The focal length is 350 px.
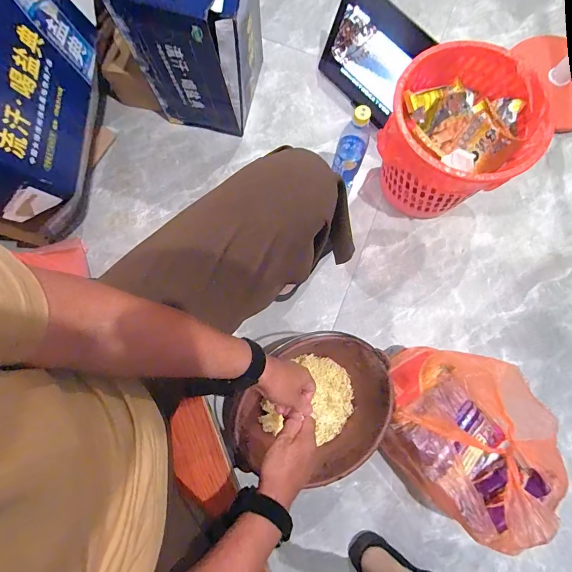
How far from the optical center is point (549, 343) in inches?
31.40

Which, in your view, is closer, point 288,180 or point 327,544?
point 288,180

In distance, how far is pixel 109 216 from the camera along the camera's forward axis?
0.864 m

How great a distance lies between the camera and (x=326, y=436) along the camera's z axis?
27.88 inches

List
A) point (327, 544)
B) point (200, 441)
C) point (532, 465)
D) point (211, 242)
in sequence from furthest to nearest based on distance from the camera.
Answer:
point (327, 544), point (532, 465), point (200, 441), point (211, 242)

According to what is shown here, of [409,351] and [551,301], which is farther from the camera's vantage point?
[551,301]

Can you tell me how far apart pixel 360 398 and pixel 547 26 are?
3.878 ft

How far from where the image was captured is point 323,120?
91.9cm

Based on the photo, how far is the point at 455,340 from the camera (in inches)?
31.22

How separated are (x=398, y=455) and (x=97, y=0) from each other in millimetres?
1118

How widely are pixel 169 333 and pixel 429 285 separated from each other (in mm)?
673

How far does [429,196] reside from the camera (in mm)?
721

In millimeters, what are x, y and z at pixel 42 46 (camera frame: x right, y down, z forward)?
(-426, -419, 614)

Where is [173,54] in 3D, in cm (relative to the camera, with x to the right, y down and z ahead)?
(-21.8, -44.9, 68.2)

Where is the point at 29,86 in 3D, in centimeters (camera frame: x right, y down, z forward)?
(-43.3, -33.7, 59.4)

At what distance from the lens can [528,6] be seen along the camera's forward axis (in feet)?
3.364

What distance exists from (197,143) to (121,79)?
228 mm

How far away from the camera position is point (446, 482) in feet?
1.835

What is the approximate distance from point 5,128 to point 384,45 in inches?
30.03

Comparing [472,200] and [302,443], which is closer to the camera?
[302,443]

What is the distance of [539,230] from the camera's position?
0.860 m

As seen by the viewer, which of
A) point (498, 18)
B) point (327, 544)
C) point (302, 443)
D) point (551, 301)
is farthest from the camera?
point (498, 18)

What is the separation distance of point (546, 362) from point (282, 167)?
31.00 inches
